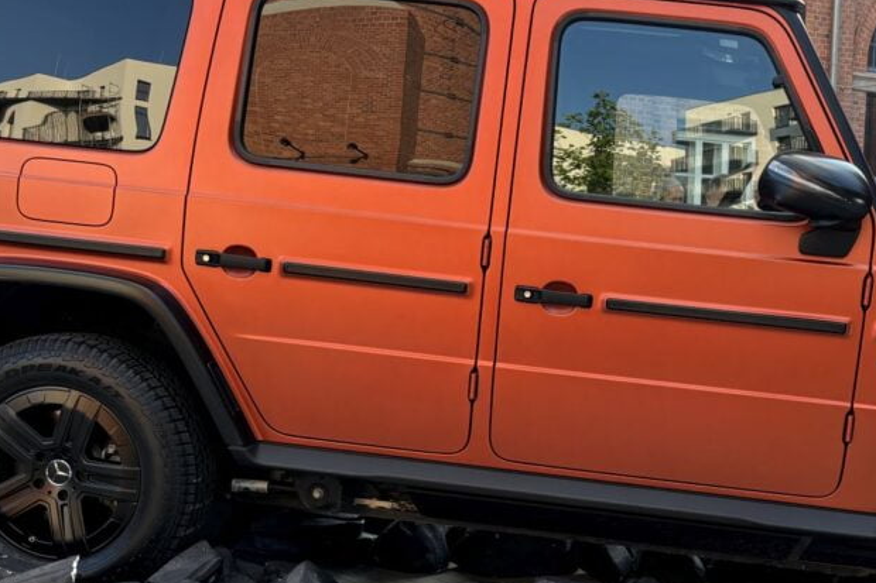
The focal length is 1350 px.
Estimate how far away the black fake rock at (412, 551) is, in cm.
566.0
